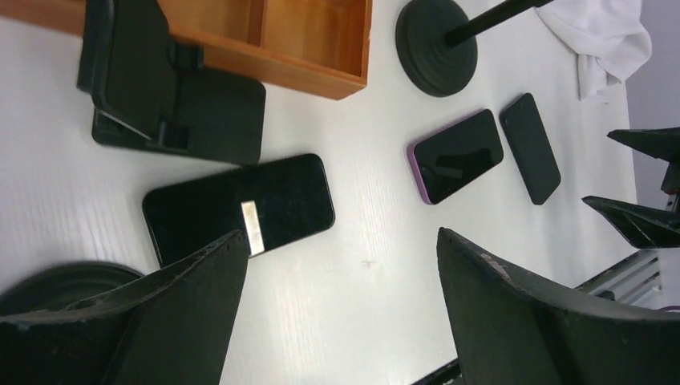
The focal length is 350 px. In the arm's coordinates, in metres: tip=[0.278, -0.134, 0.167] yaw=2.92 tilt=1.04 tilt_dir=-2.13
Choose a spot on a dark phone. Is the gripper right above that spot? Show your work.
Dark phone: at (265, 200)
Spot straight below the gripper: (251, 228)
Offset right in the image ≈ 0.010 m
Offset up in the image ≈ 0.023 m
Image right, in the arm's axes = (cos(yaw), sin(yaw)) = (cos(2.92), sin(2.92)) = (-0.976, 0.220)
Image up, in the arm's axes = (-sin(yaw), cos(yaw)) = (-0.220, -0.976)
Move = offset right × image right + offset up × image up = 0.010 × (-0.976, 0.220) + 0.023 × (-0.220, -0.976) = (-0.015, -0.020) m
Goal = tip + move = (0.278, -0.134) + (-0.015, -0.020) = (0.263, -0.154) m
Length of the move = √((-0.015)² + (-0.020)²) = 0.025 m
Lined up (within 0.02 m)? 0.025 ≥ 0.02, so no
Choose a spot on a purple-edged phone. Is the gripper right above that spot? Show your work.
Purple-edged phone: at (459, 152)
Spot straight below the gripper: (251, 228)
Offset right in the image ≈ 0.233 m
Offset up in the image ≈ 0.080 m
Image right, in the arm's axes = (cos(yaw), sin(yaw)) = (cos(2.92), sin(2.92)) = (-0.976, 0.220)
Image up, in the arm's axes = (-sin(yaw), cos(yaw)) = (-0.220, -0.976)
Move = offset right × image right + offset up × image up = 0.233 × (-0.976, 0.220) + 0.080 × (-0.220, -0.976) = (-0.245, -0.027) m
Goal = tip + move = (0.278, -0.134) + (-0.245, -0.027) = (0.033, -0.161) m
Length of the move = √((-0.245)² + (-0.027)²) = 0.246 m
Lined up (within 0.02 m)? 0.246 ≥ 0.02, so no
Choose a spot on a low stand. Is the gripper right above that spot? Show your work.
Low stand: at (438, 32)
Spot straight below the gripper: (251, 228)
Offset right in the image ≈ 0.190 m
Offset up in the image ≈ 0.205 m
Image right, in the arm's axes = (cos(yaw), sin(yaw)) = (cos(2.92), sin(2.92)) = (-0.976, 0.220)
Image up, in the arm's axes = (-sin(yaw), cos(yaw)) = (-0.220, -0.976)
Move = offset right × image right + offset up × image up = 0.190 × (-0.976, 0.220) + 0.205 × (-0.220, -0.976) = (-0.231, -0.158) m
Goal = tip + move = (0.278, -0.134) + (-0.231, -0.158) = (0.047, -0.292) m
Length of the move = √((-0.231)² + (-0.158)²) = 0.280 m
Lined up (within 0.02 m)? 0.280 ≥ 0.02, so no
